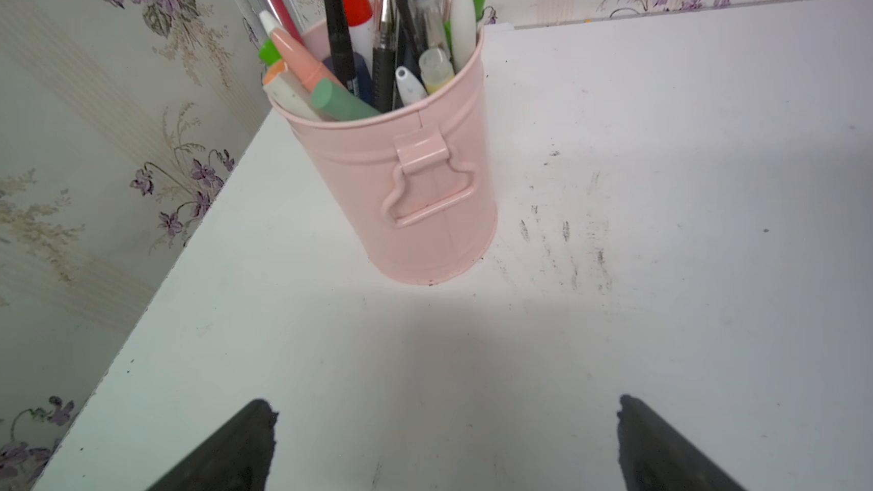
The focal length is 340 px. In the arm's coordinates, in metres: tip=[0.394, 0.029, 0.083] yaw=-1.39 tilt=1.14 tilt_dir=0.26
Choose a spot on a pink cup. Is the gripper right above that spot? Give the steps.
Pink cup: at (407, 185)
Spot straight below the gripper: (478, 452)
Offset right in the picture ≈ -0.016 m
Offset up in the picture ≈ 0.077 m
Picture right, in the arm's axes = (cos(yaw), sin(yaw)) = (cos(-1.39), sin(-1.39)) = (0.180, -0.984)
Picture up, in the arm's axes = (-sin(yaw), cos(yaw)) = (0.984, 0.180)
Move = offset right · picture right + offset up · picture up = -0.016 · (0.180, -0.984) + 0.077 · (0.984, 0.180) = (0.073, 0.030) m
Target = tip + move = (0.394, 0.029) + (0.073, 0.030) = (0.467, 0.059) m
Distance to move = √(0.073² + 0.030²) = 0.079 m
Lined up (within 0.02 m)? 0.079 ≥ 0.02, so no
